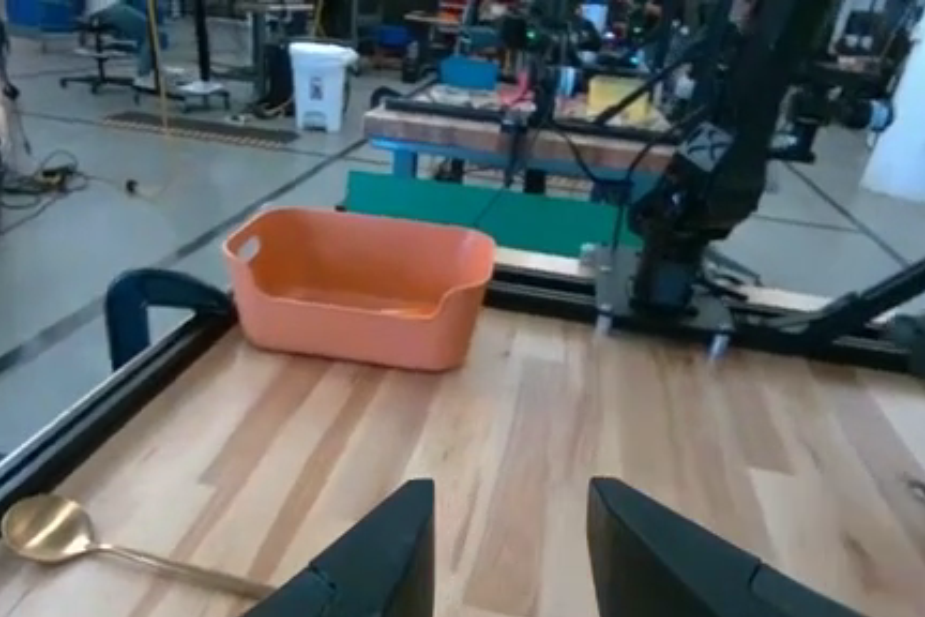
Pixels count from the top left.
**Teleop check: in the wrist view, should I jog up or down to line up with the spoon, and how far? Roughly is fine.**
It's 126 mm down.

**Depth reading at the spoon? Roughly is fine.**
I'd say 347 mm.

**Determine the left-right offset of the spoon from the fingertips. Roughly is fine.**
Probably 215 mm left.

